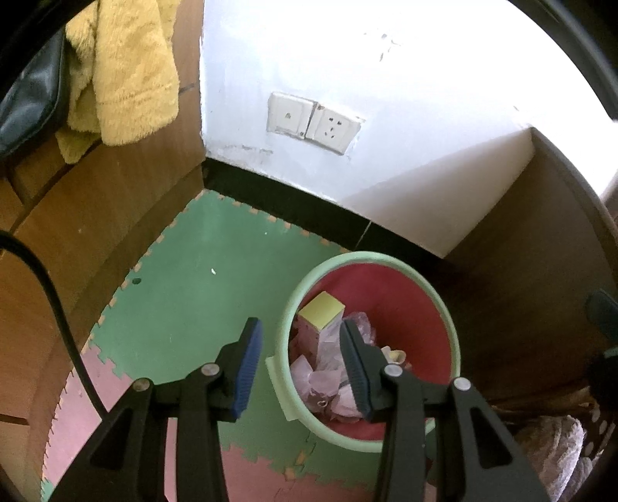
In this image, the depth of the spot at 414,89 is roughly 0.273 m.
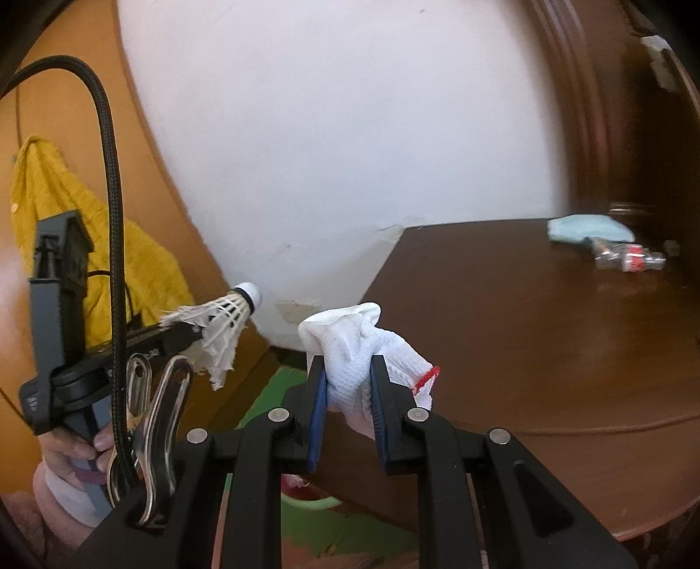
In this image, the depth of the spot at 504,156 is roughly 0.297 m.
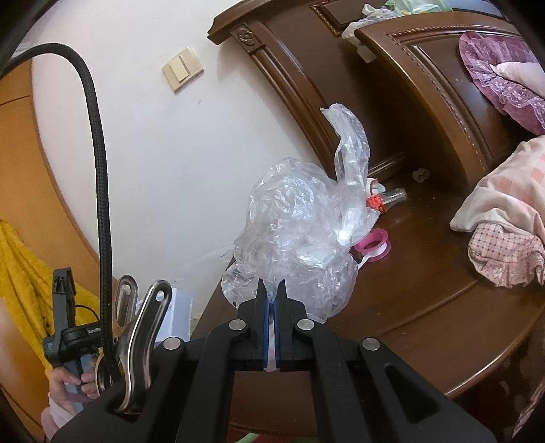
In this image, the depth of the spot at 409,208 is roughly 0.254 m.
